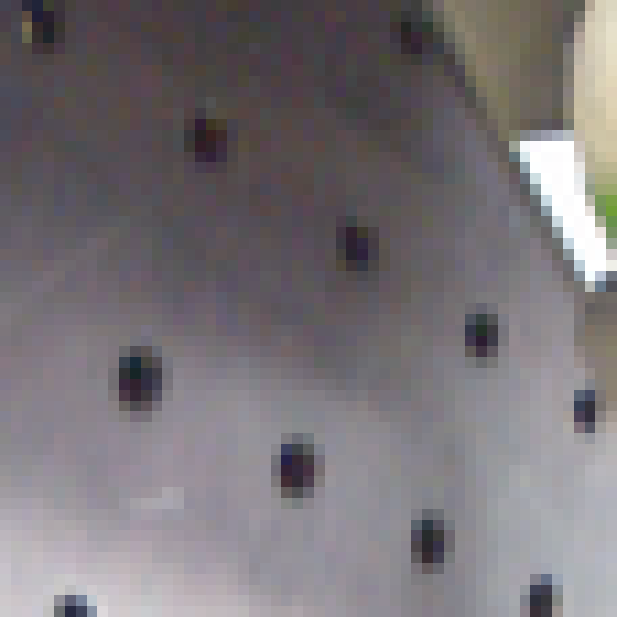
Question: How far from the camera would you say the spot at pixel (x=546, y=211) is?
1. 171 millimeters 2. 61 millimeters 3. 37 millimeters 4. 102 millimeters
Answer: 1

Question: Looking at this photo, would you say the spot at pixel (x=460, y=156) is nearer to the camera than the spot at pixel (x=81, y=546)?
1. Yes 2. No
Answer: 2

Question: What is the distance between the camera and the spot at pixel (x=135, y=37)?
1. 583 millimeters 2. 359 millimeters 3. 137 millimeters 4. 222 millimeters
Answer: 3

